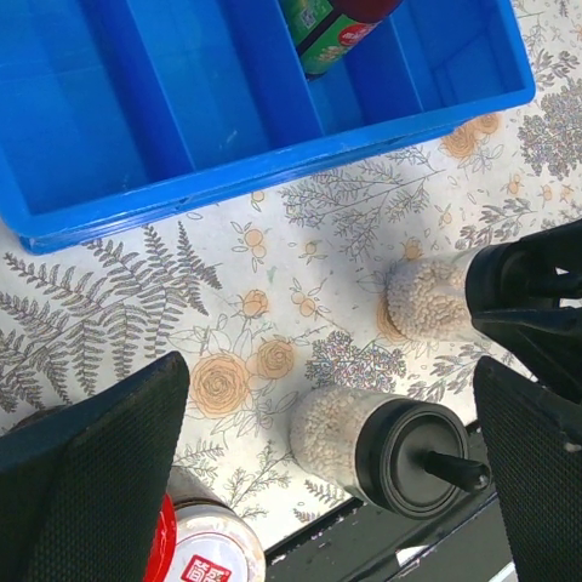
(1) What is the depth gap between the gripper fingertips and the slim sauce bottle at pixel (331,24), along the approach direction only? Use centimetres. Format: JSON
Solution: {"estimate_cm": 23.5}
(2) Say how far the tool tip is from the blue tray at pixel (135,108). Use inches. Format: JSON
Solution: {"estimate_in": 9.2}
